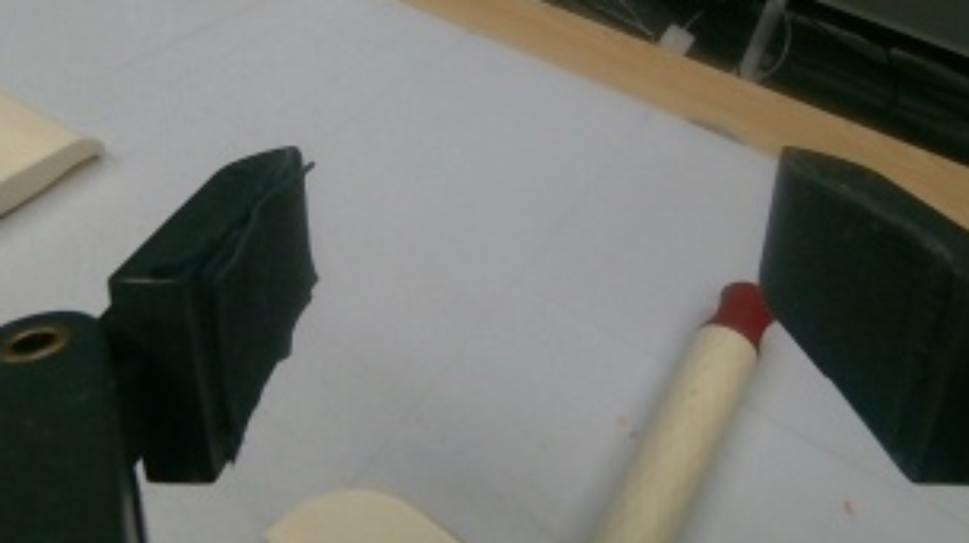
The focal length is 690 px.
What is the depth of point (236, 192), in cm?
8.4
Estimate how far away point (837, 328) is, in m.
0.084
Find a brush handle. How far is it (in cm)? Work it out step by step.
Location: (649, 512)
Opposite edges: (657, 410), (717, 440)
Size in pixels = √((717 - 657)² + (440 - 410)²) = 67 px
True size ≈ 2.0 cm
Distance from the camera = focal length · true size / size in pixels = 690 · 2.0 / 67 = 20.6 cm
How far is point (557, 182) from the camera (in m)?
0.329
